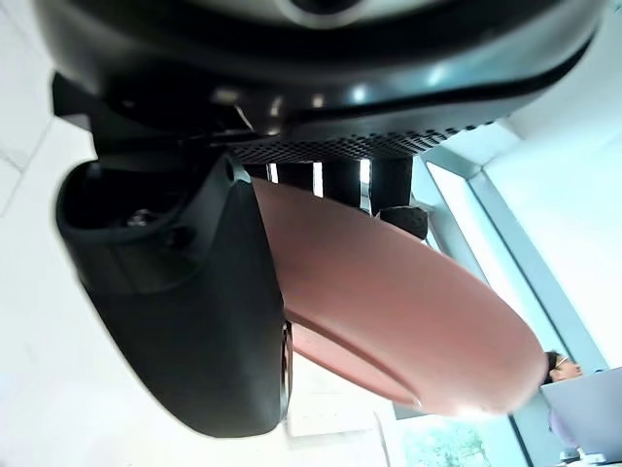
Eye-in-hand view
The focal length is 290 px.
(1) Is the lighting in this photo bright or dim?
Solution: The lighting is very bright, and the pale areas look washed out.
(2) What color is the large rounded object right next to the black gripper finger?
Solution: Pink
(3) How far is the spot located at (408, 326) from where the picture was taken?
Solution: 8.6 centimeters
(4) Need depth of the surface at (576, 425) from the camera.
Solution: 85.9 centimeters
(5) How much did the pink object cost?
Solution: Can't tell from the photo.
